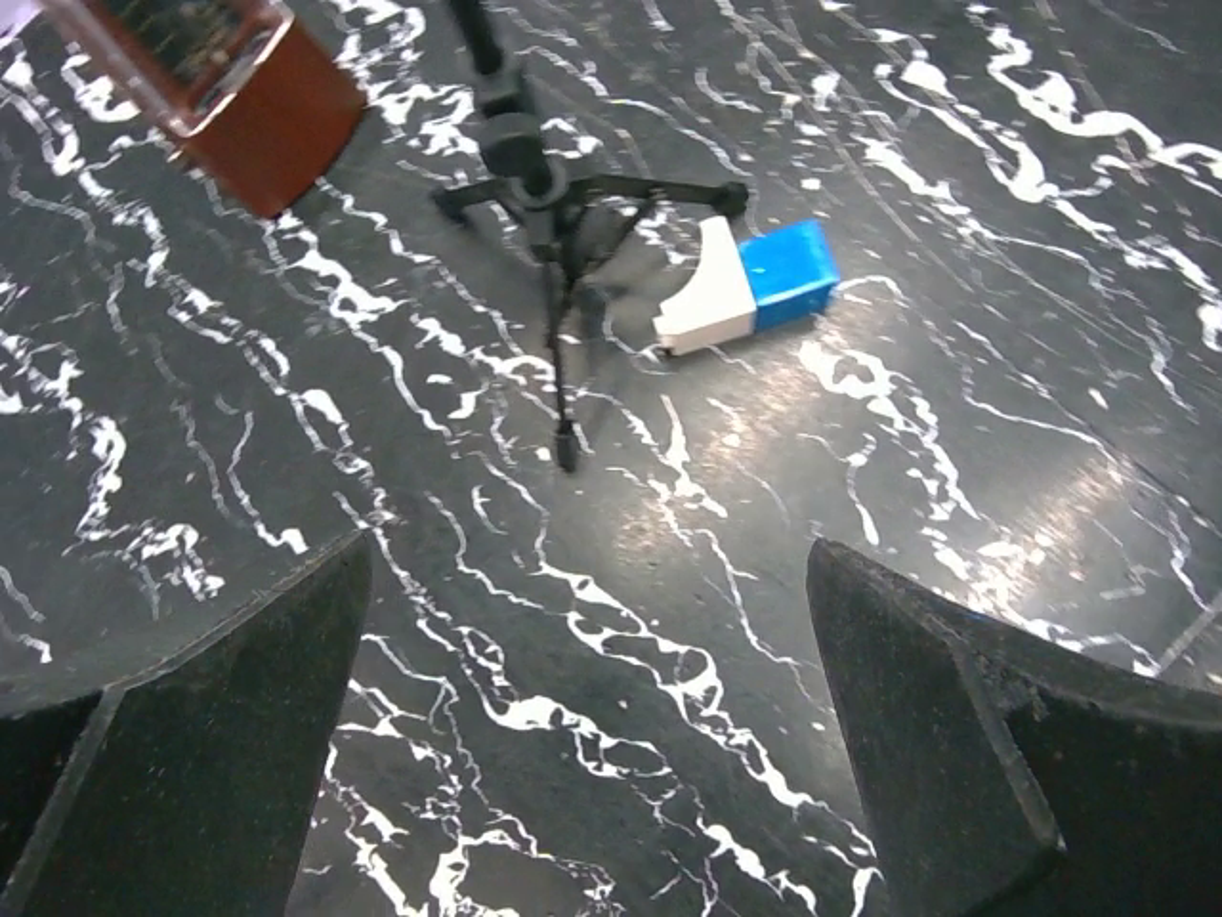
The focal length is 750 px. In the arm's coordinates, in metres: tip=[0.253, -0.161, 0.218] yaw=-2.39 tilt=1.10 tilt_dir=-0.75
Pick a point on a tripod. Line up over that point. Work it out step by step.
Tripod: at (548, 195)
Spot straight below the gripper: (651, 599)
Offset right in the image: about -0.031 m
Offset up in the image: about 0.145 m
Image right, in the arm's axes = (cos(yaw), sin(yaw)) = (cos(-2.39), sin(-2.39)) = (-0.731, -0.683)
Image up, in the arm's axes = (-sin(yaw), cos(yaw)) = (0.683, -0.731)
Move = offset right * image right + offset up * image up = -0.031 * (-0.731, -0.683) + 0.145 * (0.683, -0.731) = (0.122, -0.085) m
New position = tip + move = (0.253, -0.161) + (0.122, -0.085) = (0.375, -0.246) m
Length of the move = sqrt(0.122^2 + (-0.085)^2) = 0.149 m
Lined up before the move (within 0.02 m)? 0.149 >= 0.02, so no
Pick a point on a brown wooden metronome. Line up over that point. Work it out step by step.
Brown wooden metronome: at (226, 75)
Spot straight below the gripper: (651, 599)
Offset right in the image: about -0.197 m
Offset up in the image: about 0.243 m
Image right, in the arm's axes = (cos(yaw), sin(yaw)) = (cos(-2.39), sin(-2.39)) = (-0.731, -0.683)
Image up, in the arm's axes = (-sin(yaw), cos(yaw)) = (0.683, -0.731)
Move = offset right * image right + offset up * image up = -0.197 * (-0.731, -0.683) + 0.243 * (0.683, -0.731) = (0.310, -0.043) m
New position = tip + move = (0.253, -0.161) + (0.310, -0.043) = (0.563, -0.204) m
Length of the move = sqrt(0.310^2 + (-0.043)^2) = 0.313 m
Lined up before the move (within 0.02 m)? 0.313 >= 0.02, so no
